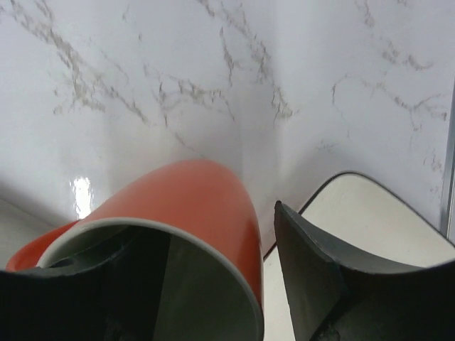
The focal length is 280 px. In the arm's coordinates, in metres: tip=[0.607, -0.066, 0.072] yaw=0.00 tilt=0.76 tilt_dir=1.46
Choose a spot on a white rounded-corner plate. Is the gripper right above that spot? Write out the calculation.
White rounded-corner plate: pixel (362, 213)
Going straight down, the gripper lands at: (222, 209)
Error right in the image ≈ 0.112 m
Error up in the image ≈ -0.018 m
Image right, in the arm's axes = (cos(yaw), sin(yaw)) = (cos(0.00), sin(0.00)) = (1.000, 0.000)
Image up, in the arm's axes = (-sin(yaw), cos(yaw)) = (0.000, 1.000)
Move = error right × image right + error up × image up = 0.112 × (1.000, 0.000) + (-0.018) × (0.000, 1.000) = (0.112, -0.018) m
Target = tip + move = (0.607, -0.066) + (0.112, -0.018) = (0.719, -0.084) m
Length of the move = √(0.112² + (-0.018)²) = 0.113 m
Lined up (within 0.02 m)? 0.113 ≥ 0.02, so no
